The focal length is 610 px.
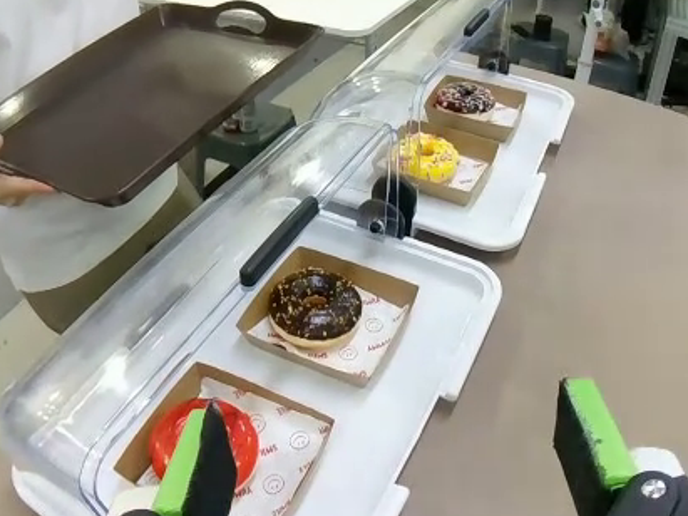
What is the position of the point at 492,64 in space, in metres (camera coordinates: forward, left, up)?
(0.979, -0.255, 0.328)

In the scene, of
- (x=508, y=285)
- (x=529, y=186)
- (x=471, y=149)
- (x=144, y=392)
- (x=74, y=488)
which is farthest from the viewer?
(x=471, y=149)

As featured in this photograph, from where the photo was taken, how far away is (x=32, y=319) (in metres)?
1.718

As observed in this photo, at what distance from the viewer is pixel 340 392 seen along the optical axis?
21.59 inches

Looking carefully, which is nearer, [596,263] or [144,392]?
[144,392]

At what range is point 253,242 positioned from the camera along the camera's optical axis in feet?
1.401

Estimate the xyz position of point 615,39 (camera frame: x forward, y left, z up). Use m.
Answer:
(2.383, -1.205, 0.954)

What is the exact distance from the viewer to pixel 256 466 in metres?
0.491

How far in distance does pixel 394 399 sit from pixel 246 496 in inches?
6.30

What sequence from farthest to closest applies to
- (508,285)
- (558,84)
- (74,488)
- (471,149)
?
(558,84)
(471,149)
(508,285)
(74,488)

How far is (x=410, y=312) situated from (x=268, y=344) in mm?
154

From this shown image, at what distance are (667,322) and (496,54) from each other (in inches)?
21.87

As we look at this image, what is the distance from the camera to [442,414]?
21.29 inches

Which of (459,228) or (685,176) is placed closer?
(459,228)

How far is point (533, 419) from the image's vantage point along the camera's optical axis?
536 mm

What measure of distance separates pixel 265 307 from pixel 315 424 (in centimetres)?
13.7

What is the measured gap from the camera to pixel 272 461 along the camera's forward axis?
494mm

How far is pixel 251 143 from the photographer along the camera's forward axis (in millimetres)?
1766

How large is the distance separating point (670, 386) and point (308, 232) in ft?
1.413

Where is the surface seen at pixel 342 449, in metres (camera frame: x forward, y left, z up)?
(0.507, 0.001, -0.165)

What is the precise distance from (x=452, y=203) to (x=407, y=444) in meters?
0.340

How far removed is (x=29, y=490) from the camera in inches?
17.32
